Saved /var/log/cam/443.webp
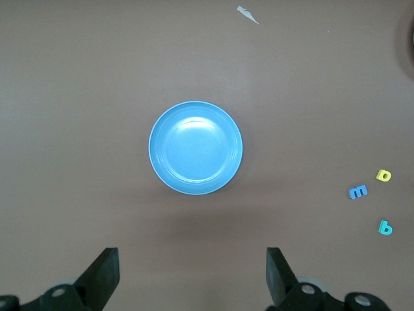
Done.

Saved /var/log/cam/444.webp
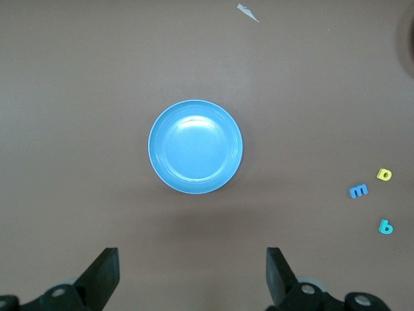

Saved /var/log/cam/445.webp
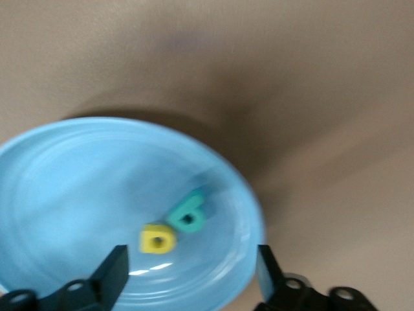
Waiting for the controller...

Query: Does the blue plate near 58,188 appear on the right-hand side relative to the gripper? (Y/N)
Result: N.
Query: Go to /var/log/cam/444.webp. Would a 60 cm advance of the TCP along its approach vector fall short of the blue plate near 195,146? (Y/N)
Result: N.
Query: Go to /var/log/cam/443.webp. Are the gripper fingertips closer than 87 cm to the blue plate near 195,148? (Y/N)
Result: Y.
